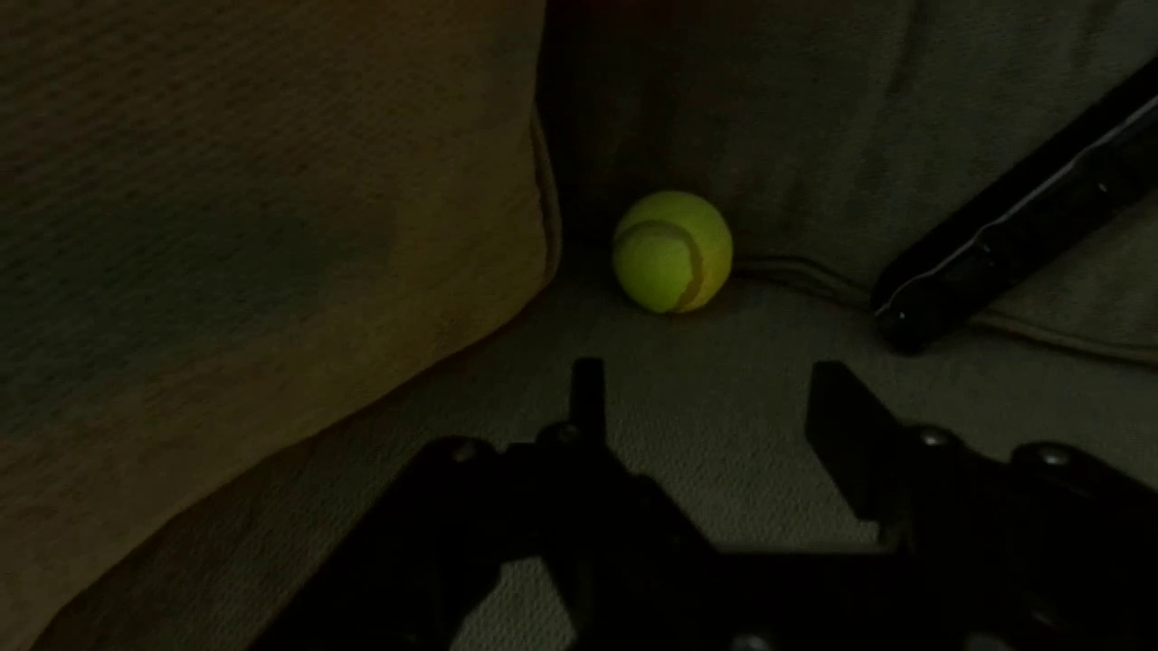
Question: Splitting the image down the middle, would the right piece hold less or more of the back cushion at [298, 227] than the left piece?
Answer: less

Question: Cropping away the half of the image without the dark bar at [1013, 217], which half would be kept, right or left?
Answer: right

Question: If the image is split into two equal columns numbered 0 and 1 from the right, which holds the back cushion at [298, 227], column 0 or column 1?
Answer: column 1

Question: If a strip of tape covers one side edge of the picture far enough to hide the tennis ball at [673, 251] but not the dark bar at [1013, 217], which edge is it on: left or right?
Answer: left

